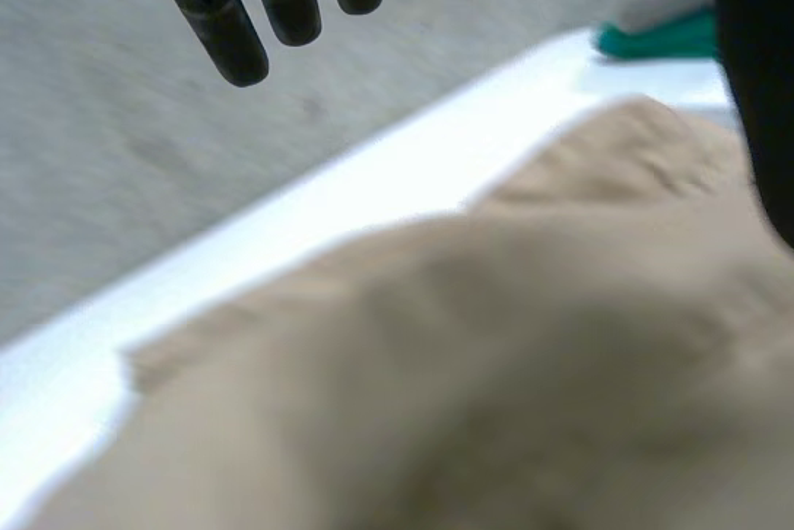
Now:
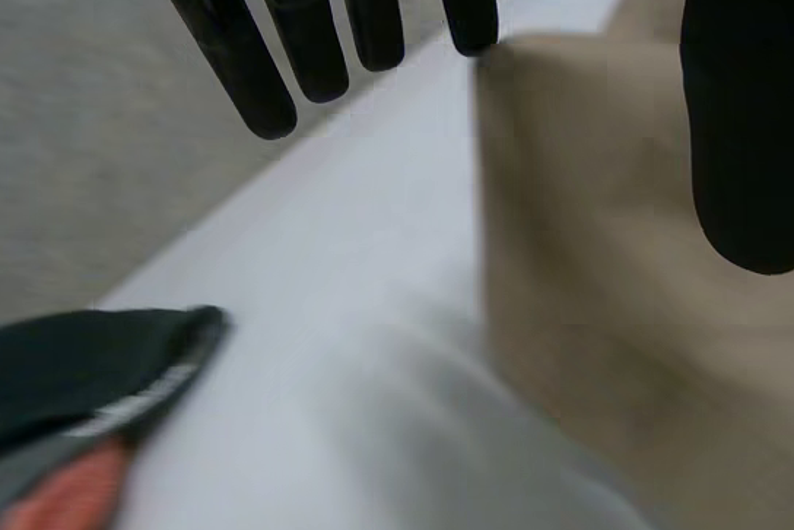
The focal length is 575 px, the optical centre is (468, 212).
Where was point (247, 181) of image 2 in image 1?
[93, 295]
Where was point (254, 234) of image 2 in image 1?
[39, 399]
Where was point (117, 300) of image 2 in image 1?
out of view
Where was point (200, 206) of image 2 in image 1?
[26, 320]
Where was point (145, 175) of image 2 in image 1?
out of view
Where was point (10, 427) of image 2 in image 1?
out of view
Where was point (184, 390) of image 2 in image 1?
out of view
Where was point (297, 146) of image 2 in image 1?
[159, 262]
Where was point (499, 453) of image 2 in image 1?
out of view
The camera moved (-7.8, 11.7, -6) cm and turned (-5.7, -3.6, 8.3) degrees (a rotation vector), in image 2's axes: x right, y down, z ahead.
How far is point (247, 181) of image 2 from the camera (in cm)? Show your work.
Match in image 1: (93, 295)
Lens distortion: small
Without the rotation = (93, 295) rotated by (5.7, 3.6, -8.3) degrees = (158, 283)
Parallax in y = 283 - 181 = 102 px
Pixels from centre = 283 - 212 = 71 px
Depth = (focal length · move down - pixels from centre · move ahead) / parallax = (575 · 11.7 - 71 · (-6)) / 102 = (6727.5 - (-426)) / 102 = 7153.5 / 102 = 70.1 cm
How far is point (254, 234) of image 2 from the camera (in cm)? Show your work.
Match in image 1: (39, 399)
Lens distortion: small
Without the rotation = (39, 399) rotated by (5.7, 3.6, -8.3) degrees = (129, 384)
Parallax in y = 384 - 234 = 150 px
Pixels from centre = 384 - 212 = 172 px
Depth = (focal length · move down - pixels from centre · move ahead) / parallax = (575 · 11.7 - 172 · (-6)) / 150 = (6727.5 - (-1032)) / 150 = 7759.5 / 150 = 51.7 cm
